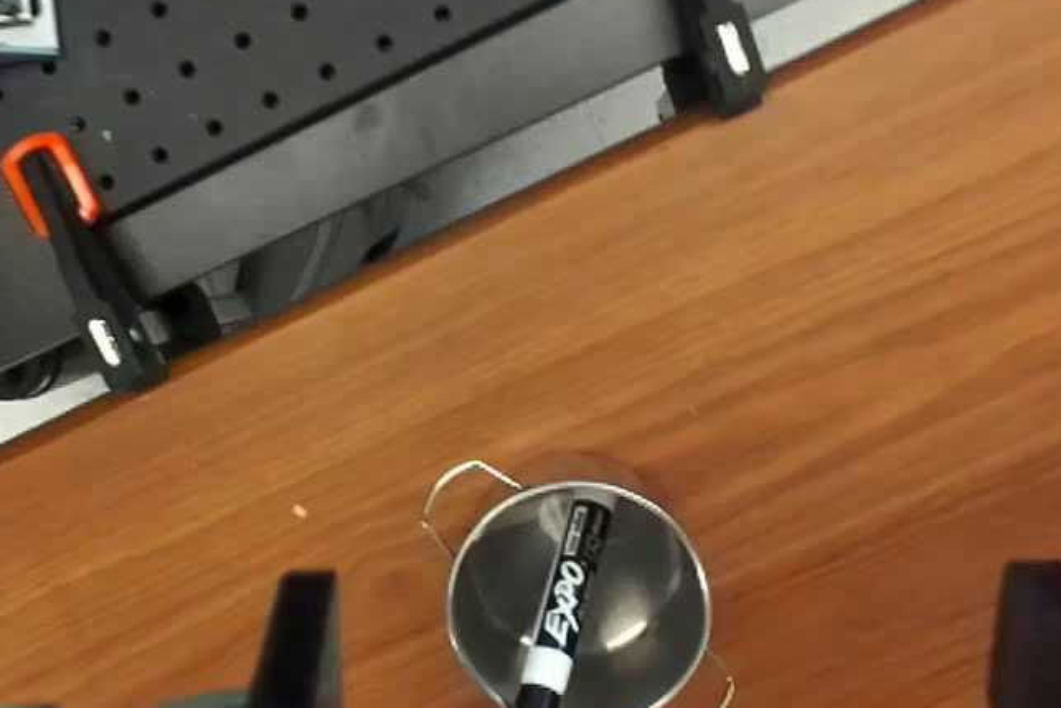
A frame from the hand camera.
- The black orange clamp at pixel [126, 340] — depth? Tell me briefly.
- Along the camera's viewing axis, the black orange clamp at pixel [126, 340] is 0.495m out.
